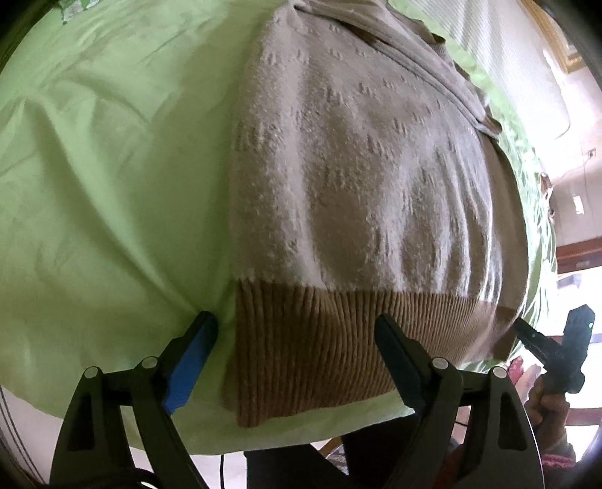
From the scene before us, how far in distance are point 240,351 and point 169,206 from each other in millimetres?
84

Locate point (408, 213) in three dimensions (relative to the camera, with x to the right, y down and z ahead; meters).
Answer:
(0.085, -0.028, 0.165)

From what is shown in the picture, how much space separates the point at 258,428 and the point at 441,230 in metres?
0.21

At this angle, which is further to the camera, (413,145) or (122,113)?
(413,145)

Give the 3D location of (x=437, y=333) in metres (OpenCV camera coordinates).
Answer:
(0.122, 0.073, 0.168)

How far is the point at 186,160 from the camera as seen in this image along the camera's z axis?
4.58 inches

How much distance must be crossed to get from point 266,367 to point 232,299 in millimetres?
39

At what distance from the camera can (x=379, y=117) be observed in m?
0.17

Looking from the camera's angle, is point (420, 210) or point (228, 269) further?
point (420, 210)

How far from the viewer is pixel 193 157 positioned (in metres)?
0.12

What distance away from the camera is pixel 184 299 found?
0.11 meters

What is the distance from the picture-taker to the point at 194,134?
120 millimetres

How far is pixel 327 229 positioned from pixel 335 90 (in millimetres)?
122

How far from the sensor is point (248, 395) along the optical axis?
0.10 meters

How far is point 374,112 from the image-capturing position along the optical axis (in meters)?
0.17

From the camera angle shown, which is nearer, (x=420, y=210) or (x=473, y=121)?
(x=420, y=210)

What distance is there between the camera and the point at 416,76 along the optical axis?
8.96 inches
